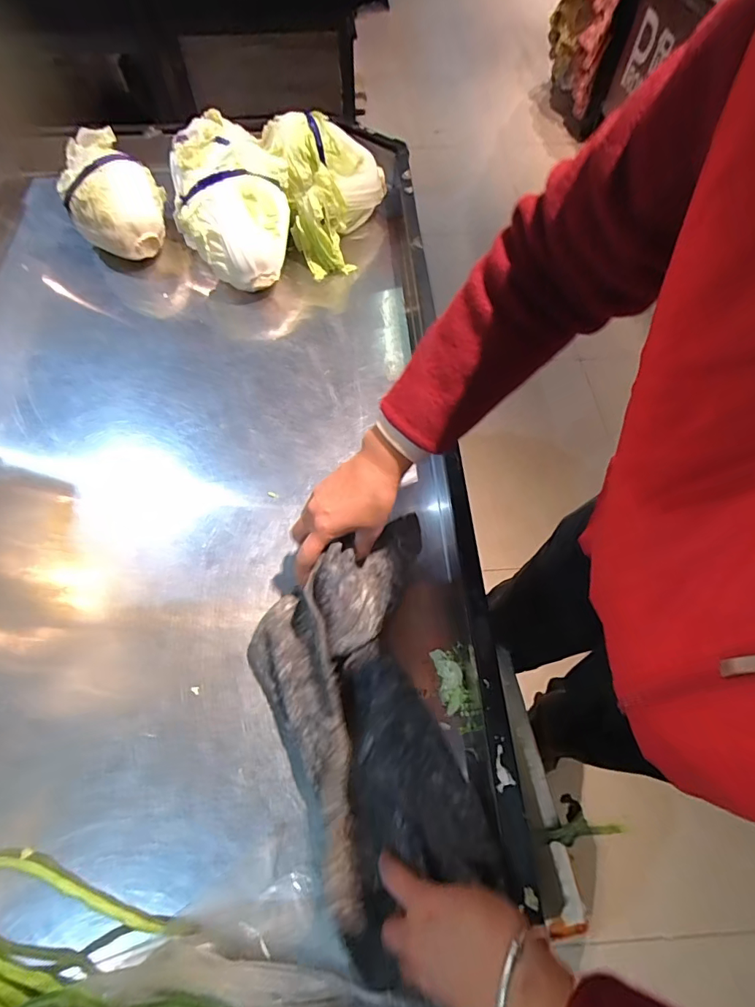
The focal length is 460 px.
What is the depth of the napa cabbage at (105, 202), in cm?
76.3
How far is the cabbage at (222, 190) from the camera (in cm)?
74.6
